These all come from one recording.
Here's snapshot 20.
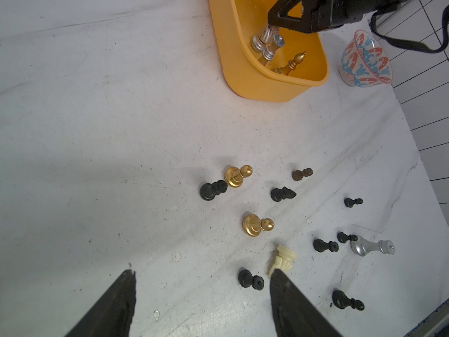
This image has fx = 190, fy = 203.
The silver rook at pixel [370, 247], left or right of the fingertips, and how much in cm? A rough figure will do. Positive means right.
26
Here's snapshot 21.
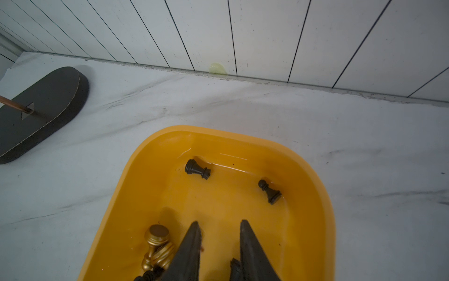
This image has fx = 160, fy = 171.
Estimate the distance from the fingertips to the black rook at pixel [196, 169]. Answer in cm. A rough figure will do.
9
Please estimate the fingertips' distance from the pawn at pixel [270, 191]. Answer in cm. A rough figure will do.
9
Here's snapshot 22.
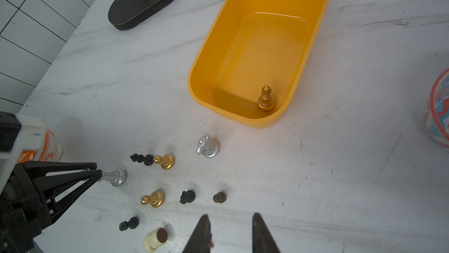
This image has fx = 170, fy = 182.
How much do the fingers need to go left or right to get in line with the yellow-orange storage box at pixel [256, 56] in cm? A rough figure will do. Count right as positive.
5
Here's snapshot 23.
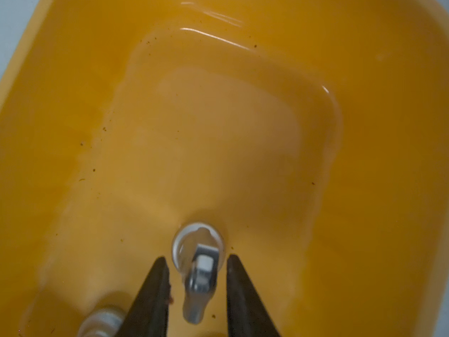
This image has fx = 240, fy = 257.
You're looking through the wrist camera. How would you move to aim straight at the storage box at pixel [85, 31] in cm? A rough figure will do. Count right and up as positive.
-5, 8
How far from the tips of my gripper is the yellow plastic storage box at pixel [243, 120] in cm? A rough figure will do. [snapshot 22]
15
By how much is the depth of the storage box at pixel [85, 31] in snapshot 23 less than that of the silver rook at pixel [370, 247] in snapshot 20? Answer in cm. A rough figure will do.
17
